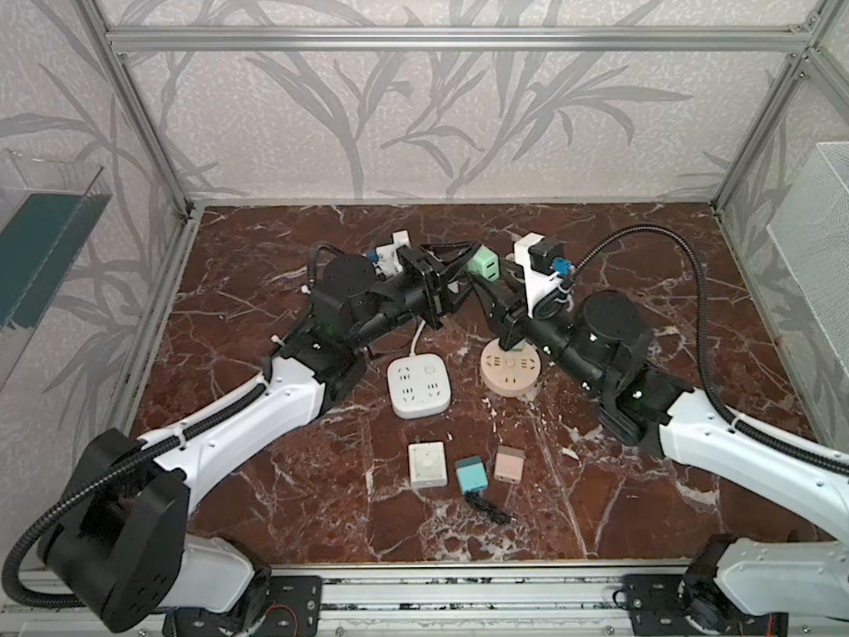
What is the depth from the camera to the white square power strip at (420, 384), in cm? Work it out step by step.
True span ≈ 10.4 cm
Edges: (414, 354), (425, 415)
Apparent span = √((425 − 414)² + (415 − 354)²) = 62 px
Focal length ≈ 570 px
Distance = focal length × true span ÷ apparent span = 570 × 10.4 ÷ 62 = 95.6 cm
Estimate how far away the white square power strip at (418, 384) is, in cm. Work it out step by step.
True span ≈ 10.0 cm
Edges: (388, 390), (449, 379)
Apparent span = √((449 − 388)² + (390 − 379)²) = 62 px
Distance = focal length × true span ÷ apparent span = 570 × 10.0 ÷ 62 = 91.9 cm
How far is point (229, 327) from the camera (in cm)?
103.8
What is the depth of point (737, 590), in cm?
61.7
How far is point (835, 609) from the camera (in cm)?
51.9
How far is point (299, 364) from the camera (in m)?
0.597
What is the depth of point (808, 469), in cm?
47.0
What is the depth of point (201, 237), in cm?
118.6
